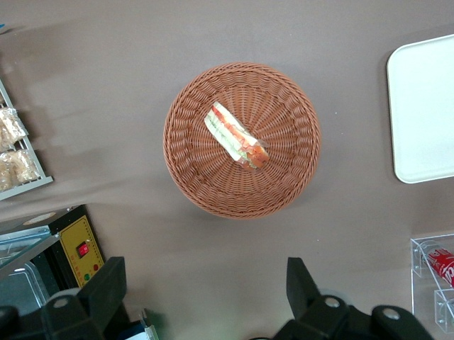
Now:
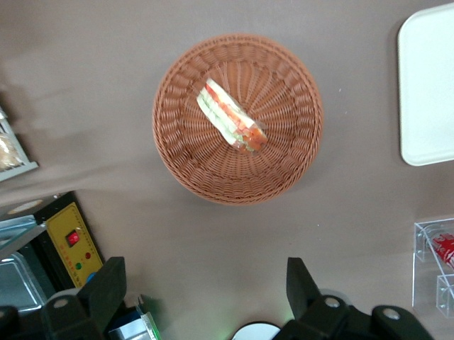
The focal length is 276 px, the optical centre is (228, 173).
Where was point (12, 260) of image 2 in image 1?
[24, 270]
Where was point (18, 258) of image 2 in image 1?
[30, 268]
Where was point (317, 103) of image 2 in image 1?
[315, 124]
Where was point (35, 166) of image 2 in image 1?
[51, 180]
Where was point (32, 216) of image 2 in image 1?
[47, 226]
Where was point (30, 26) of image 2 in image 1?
[56, 55]
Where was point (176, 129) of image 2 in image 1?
[185, 148]
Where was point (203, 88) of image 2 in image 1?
[211, 110]
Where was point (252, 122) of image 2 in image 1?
[255, 141]
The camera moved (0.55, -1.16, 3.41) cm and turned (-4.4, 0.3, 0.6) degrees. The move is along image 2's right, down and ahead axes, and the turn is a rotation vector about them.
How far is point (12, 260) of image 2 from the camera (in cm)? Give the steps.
Match in image 1: (24, 270)
Lens distortion: small
Without the rotation = (24, 270) rotated by (4.4, -0.3, -0.6) degrees = (28, 249)
Parallax in x = 28 - 12 = 16 px
Pixels from centre = 28 - 228 = -200 px
Depth = (focal length * move right - pixels from centre * move ahead) / parallax = (276 * 0.55 - (-200) * 3.41) / 16 = (151.8 - (-682)) / 16 = 833.8 / 16 = 52.1 cm
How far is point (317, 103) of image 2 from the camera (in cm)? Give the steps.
Match in image 1: (315, 124)
Lens distortion: small
Without the rotation = (315, 124) rotated by (4.4, -0.3, -0.6) degrees = (314, 101)
Parallax in x = 314 - 317 = -3 px, too small to triangulate
Depth by eye: about 45.4 cm
